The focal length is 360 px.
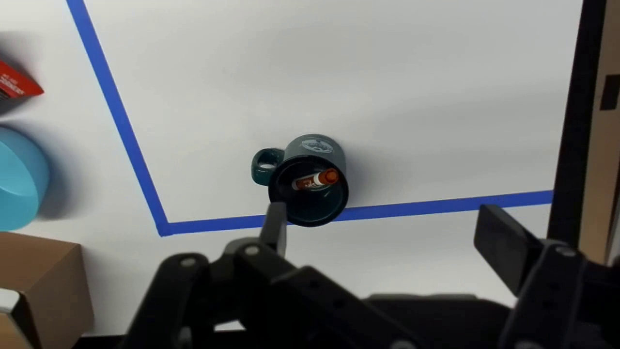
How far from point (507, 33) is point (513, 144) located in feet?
0.494

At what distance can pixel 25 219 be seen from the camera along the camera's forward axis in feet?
1.829

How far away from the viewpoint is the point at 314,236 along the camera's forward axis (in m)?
0.599

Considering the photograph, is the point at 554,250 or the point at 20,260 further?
the point at 20,260

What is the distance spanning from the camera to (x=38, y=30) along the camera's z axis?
483 mm

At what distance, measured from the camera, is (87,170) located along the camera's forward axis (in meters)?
0.580

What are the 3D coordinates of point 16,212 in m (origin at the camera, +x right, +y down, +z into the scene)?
(-0.477, 0.059, 0.574)

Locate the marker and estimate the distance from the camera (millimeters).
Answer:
(316, 179), 448 millimeters

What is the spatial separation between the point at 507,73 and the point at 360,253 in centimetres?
34.7

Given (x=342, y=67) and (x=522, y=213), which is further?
(x=522, y=213)

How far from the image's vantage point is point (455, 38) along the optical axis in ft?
1.449

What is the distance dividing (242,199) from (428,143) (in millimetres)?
300

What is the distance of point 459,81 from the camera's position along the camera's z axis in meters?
0.464

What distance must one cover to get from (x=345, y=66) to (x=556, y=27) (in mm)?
255

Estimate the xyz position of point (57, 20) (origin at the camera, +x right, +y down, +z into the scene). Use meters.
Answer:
(-0.340, -0.208, 0.475)

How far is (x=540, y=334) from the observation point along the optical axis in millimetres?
72

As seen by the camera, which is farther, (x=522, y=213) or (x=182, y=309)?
(x=522, y=213)

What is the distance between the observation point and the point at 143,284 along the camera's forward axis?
69.0cm
